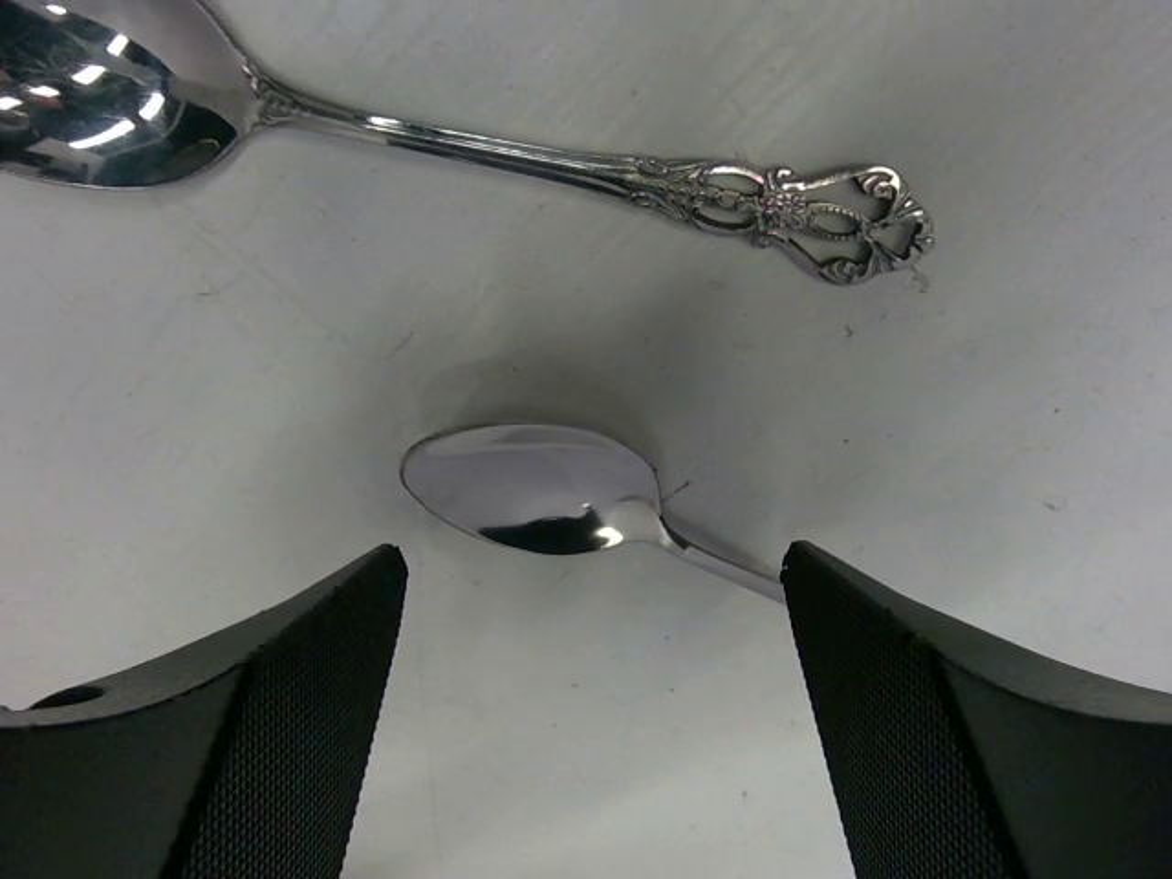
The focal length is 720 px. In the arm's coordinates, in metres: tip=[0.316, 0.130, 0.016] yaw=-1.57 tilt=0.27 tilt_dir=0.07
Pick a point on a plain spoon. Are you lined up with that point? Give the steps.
Plain spoon: at (550, 495)
Where the gripper would land: (593, 537)
Offset right in the picture ~ -0.008 m
Offset up in the picture ~ 0.015 m
Picture right, in the arm's axes = (cos(yaw), sin(yaw)) = (cos(-1.57), sin(-1.57)) = (0.001, -1.000)
Picture up, in the arm's axes = (-sin(yaw), cos(yaw)) = (1.000, 0.001)
Move = offset right * picture right + offset up * picture up = -0.008 * (0.001, -1.000) + 0.015 * (1.000, 0.001) = (0.015, 0.008) m
Goal = tip + move = (0.316, 0.130) + (0.015, 0.008) = (0.331, 0.138) m
Distance to move = sqrt(0.015**2 + 0.008**2) = 0.017 m
Lined up (within 0.02 m)? 0.017 < 0.02, so yes
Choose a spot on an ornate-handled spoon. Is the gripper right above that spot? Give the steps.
Ornate-handled spoon: at (550, 156)
Where the gripper would land: (593, 537)
Offset right in the picture ~ -0.007 m
Offset up in the picture ~ 0.073 m
Picture right, in the arm's axes = (cos(yaw), sin(yaw)) = (cos(-1.57), sin(-1.57)) = (0.001, -1.000)
Picture up, in the arm's axes = (-sin(yaw), cos(yaw)) = (1.000, 0.001)
Move = offset right * picture right + offset up * picture up = -0.007 * (0.001, -1.000) + 0.073 * (1.000, 0.001) = (0.073, 0.007) m
Goal = tip + move = (0.316, 0.130) + (0.073, 0.007) = (0.389, 0.137) m
Distance to move = sqrt(0.073**2 + 0.007**2) = 0.073 m
Lined up (within 0.02 m)? 0.073 >= 0.02, so no
